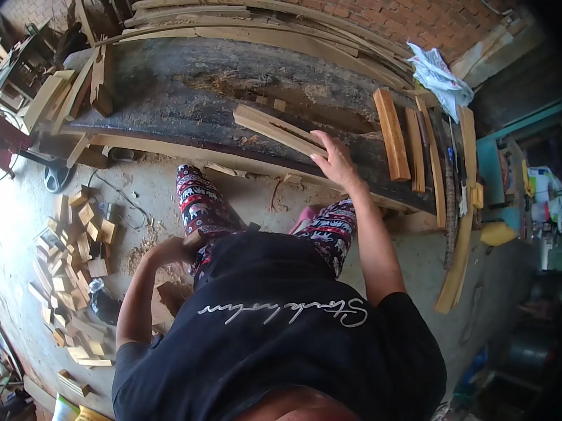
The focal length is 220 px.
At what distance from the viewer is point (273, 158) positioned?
0.51 meters

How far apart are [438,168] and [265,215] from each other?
0.87 metres

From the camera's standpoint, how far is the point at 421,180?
0.54 meters

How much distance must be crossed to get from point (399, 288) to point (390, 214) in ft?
3.03

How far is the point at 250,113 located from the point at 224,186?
2.511 ft

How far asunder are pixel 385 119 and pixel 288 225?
2.537 ft

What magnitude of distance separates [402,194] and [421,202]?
3.16 inches

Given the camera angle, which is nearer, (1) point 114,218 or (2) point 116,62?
(2) point 116,62

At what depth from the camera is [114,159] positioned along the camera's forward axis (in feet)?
3.34

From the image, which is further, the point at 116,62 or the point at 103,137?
the point at 103,137

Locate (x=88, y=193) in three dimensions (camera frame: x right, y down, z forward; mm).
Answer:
(-1226, -113, 974)

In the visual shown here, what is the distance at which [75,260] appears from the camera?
84.7cm

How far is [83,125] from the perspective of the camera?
1.370 ft

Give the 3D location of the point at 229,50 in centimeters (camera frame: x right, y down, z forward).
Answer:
(-14.9, -49.9, 52.5)

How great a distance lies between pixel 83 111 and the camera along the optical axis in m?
0.42

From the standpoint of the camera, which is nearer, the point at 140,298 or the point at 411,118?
the point at 140,298

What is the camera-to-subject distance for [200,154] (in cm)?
70.6

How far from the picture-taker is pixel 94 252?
2.958 ft

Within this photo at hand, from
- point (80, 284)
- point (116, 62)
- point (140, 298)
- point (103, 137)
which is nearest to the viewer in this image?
point (140, 298)

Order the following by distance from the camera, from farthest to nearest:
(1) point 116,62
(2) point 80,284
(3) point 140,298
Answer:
(2) point 80,284 > (1) point 116,62 > (3) point 140,298

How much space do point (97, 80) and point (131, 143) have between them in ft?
1.12

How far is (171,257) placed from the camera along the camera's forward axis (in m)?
0.42

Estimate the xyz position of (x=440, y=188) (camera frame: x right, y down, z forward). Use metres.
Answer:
(0.523, -0.070, 0.564)
